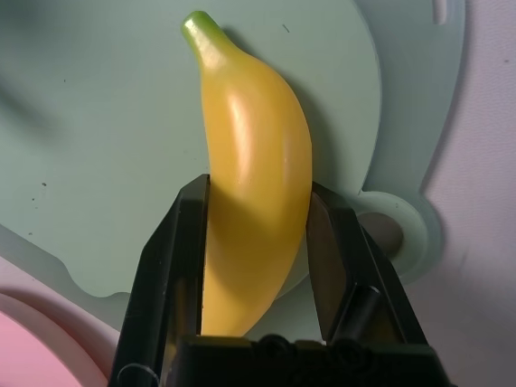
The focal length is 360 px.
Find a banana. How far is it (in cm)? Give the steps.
Location: (256, 125)
Opposite edges: (210, 174), (311, 167)
Apparent span = √((311 - 210)² + (174 - 167)²) = 101 px
Physical span ≈ 3.2 cm
Depth = focal length × physical span / apparent span = 360 × 3.2 / 101 = 11.4 cm
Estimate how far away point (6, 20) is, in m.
0.178
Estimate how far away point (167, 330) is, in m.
0.067
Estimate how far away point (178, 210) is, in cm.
9.8
